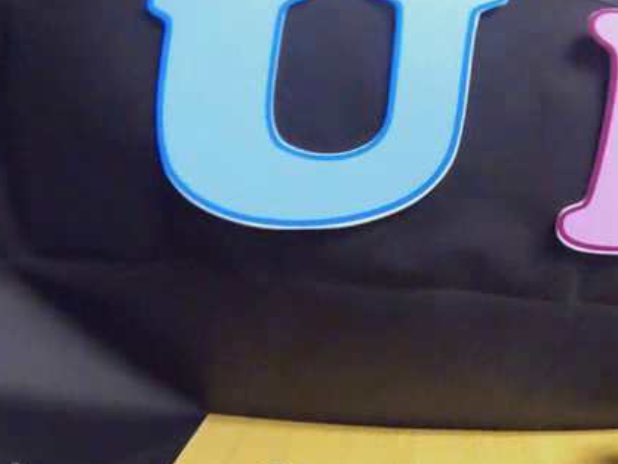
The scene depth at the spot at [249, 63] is 40 centimetres.
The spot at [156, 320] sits 52 centimetres from the camera.
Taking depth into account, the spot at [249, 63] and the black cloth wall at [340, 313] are 30 centimetres apart.
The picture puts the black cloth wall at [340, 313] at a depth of 49 centimetres.
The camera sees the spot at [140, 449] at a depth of 53 centimetres.
